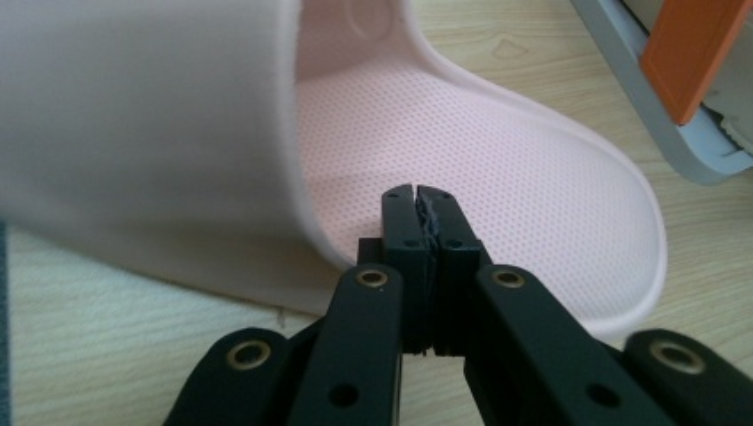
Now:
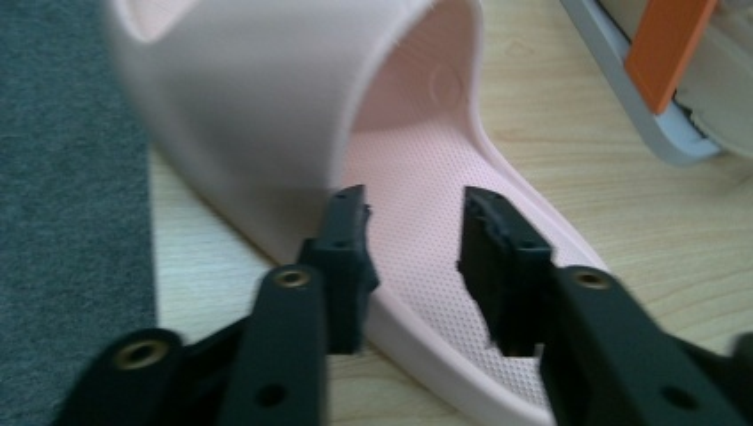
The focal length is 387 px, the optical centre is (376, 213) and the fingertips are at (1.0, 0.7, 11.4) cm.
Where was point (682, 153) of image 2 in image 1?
[710, 169]
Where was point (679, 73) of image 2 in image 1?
[712, 73]
